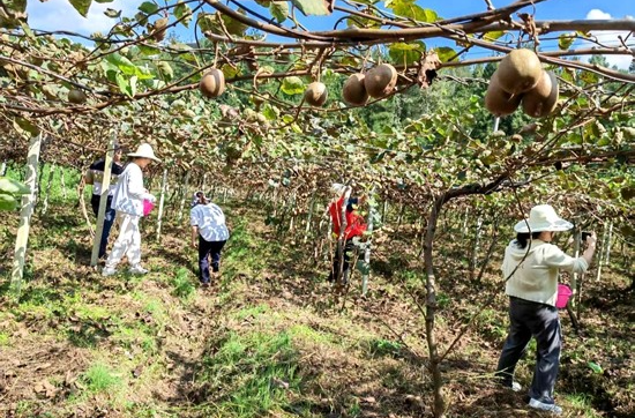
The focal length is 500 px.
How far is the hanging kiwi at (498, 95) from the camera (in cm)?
107.5
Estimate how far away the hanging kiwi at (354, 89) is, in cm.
129.7
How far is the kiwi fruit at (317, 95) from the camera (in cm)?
141.5
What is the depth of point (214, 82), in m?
1.438
